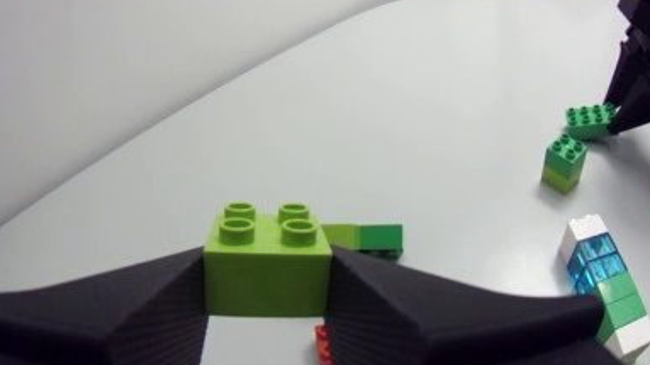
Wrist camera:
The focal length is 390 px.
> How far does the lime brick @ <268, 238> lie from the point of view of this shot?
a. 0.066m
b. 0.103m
b
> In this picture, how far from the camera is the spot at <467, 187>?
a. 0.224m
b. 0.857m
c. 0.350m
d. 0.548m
c
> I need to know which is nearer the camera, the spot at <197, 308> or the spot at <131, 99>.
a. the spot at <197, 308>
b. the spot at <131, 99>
a
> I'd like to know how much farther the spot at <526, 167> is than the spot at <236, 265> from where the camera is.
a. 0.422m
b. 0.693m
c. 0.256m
c
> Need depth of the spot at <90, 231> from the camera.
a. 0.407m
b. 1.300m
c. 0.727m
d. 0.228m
a
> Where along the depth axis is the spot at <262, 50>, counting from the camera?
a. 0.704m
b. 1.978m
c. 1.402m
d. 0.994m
a
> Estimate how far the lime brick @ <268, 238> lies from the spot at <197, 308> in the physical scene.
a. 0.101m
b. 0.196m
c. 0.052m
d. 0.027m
d
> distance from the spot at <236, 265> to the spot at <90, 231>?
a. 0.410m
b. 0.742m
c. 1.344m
a
